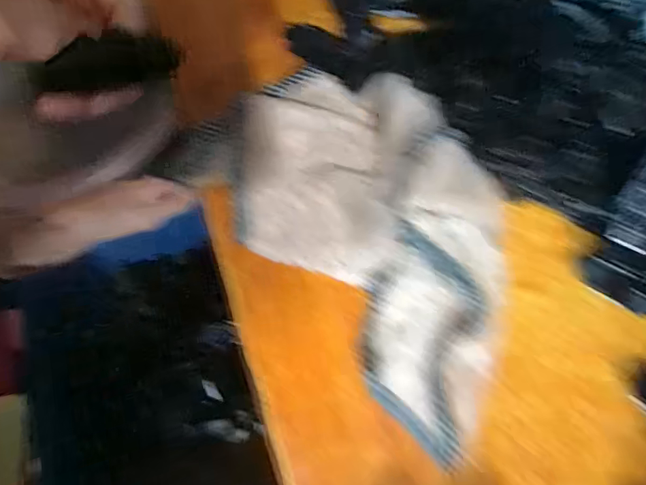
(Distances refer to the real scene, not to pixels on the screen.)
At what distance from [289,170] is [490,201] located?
104 mm

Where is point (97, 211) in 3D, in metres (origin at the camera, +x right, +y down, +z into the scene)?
(-0.240, -0.033, 0.493)

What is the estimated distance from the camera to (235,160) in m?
0.24

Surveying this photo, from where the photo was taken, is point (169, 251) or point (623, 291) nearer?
point (623, 291)

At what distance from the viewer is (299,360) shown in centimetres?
22.6

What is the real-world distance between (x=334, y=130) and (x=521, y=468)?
0.19 metres

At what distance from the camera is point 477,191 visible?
230mm

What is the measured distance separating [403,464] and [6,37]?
0.28 m

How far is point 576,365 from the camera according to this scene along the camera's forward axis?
229 mm

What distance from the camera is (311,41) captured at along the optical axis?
0.845ft

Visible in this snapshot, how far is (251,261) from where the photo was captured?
23.7cm

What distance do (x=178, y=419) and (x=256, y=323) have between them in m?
0.45

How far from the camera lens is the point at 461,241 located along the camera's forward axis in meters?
0.23

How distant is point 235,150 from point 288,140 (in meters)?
0.03

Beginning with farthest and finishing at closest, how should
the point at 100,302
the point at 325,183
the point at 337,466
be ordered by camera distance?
the point at 100,302
the point at 325,183
the point at 337,466

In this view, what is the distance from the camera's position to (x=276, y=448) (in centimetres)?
21.7

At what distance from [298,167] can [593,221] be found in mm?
150

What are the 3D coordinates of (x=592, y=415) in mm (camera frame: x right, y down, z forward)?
(132, 85, 223)

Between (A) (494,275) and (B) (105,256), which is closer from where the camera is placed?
(A) (494,275)

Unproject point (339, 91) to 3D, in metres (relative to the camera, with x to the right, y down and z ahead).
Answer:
(0.009, -0.080, 0.241)

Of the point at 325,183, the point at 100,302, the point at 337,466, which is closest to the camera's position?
the point at 337,466

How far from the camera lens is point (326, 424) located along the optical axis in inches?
8.64
